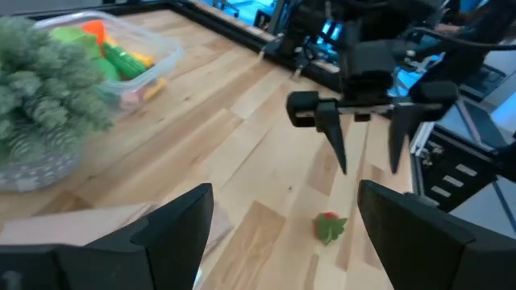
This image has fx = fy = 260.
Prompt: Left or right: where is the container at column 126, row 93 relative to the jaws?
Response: Left

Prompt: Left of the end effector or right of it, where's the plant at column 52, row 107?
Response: Left

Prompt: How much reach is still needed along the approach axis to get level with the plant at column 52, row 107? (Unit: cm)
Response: 10.3 centimeters

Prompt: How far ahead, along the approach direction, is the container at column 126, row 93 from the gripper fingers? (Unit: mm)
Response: 231 millimeters

